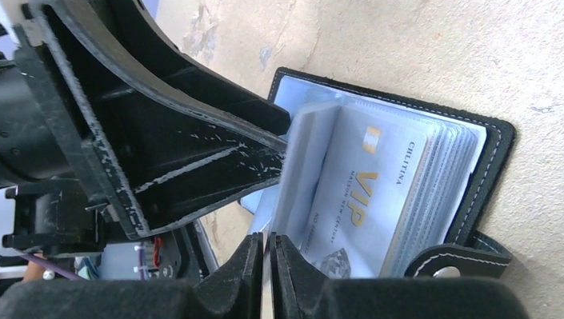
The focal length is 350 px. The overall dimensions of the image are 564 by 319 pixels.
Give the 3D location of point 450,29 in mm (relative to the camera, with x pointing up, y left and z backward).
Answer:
(54, -70, -146)

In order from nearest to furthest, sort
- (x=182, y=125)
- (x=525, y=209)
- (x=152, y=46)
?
(x=525, y=209)
(x=182, y=125)
(x=152, y=46)

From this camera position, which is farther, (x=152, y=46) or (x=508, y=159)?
(x=152, y=46)

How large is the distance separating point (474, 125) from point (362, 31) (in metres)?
0.083

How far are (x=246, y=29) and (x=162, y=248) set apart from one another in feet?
0.885

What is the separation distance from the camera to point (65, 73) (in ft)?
0.394

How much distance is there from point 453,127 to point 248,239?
0.088m

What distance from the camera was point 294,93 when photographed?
216 millimetres

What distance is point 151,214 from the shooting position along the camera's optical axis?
0.154 metres

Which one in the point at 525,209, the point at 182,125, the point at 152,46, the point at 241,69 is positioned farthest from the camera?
the point at 241,69

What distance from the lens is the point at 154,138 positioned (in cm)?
14.6

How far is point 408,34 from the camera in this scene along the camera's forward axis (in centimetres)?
16.2

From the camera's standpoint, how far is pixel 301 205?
177mm

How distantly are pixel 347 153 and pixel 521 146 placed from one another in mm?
68

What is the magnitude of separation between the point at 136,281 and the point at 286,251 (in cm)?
8.2

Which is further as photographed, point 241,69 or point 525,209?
point 241,69

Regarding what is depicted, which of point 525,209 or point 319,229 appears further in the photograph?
point 319,229

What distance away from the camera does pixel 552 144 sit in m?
0.116

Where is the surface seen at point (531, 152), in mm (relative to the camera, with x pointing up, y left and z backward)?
(2, -85, -120)

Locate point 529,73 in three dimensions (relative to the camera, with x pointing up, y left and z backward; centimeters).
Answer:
(3.0, -8.6, -12.2)

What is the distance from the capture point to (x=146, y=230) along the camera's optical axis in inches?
5.97

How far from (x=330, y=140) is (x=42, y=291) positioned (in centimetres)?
15.2

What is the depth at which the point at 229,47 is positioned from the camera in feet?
1.039
